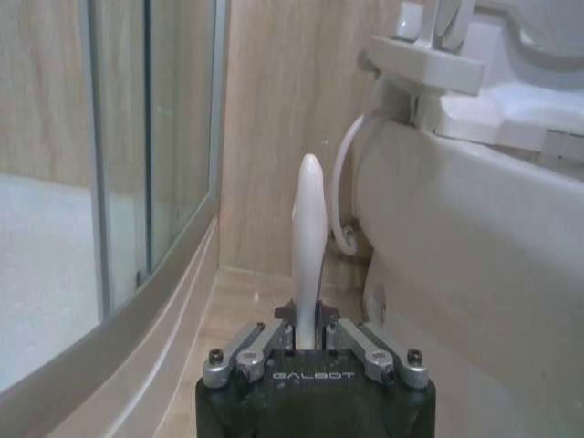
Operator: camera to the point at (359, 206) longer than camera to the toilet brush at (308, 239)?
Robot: Yes.
